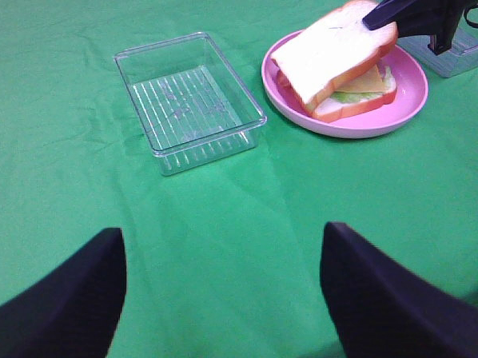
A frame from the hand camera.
How far the fingers are from the plate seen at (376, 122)? [centimeters]
~42.5 centimetres

